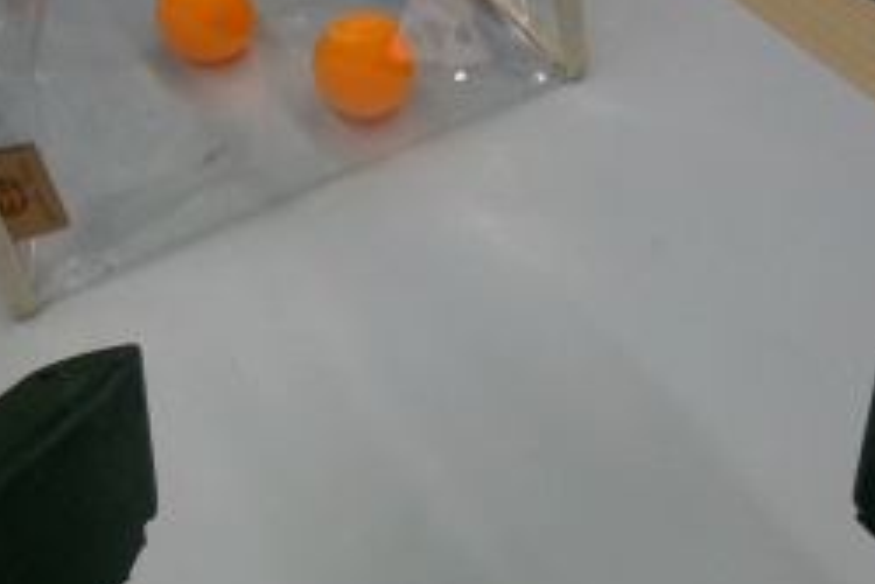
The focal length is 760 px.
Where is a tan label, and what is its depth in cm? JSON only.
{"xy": [12, 166], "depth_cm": 22.6}
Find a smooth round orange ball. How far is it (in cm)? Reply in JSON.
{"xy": [201, 5], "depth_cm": 31.0}
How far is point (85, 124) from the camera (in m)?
0.307
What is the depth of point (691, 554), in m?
0.224
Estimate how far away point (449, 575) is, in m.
0.218
